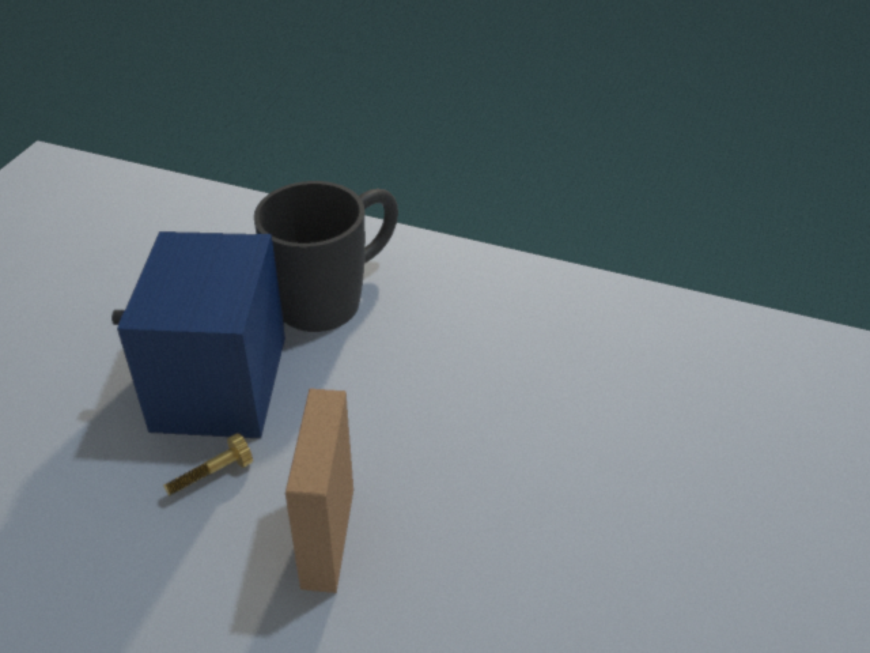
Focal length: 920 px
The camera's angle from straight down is 47°.
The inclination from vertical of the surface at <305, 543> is 0°.
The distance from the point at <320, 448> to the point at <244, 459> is 10 cm.
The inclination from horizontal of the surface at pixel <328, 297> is 84°.
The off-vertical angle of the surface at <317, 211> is 2°.
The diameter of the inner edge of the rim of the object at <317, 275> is 6 cm.
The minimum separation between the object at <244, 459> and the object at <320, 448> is 4 cm.
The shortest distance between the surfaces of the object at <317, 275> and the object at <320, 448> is 12 cm.
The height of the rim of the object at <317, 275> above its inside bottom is 7 cm.
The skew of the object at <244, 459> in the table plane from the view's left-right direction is 39°.
